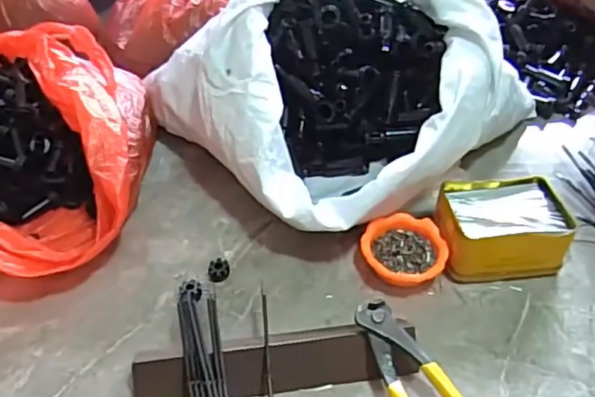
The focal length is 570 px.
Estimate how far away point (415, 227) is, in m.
0.512
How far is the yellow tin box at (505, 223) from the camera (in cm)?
54.3
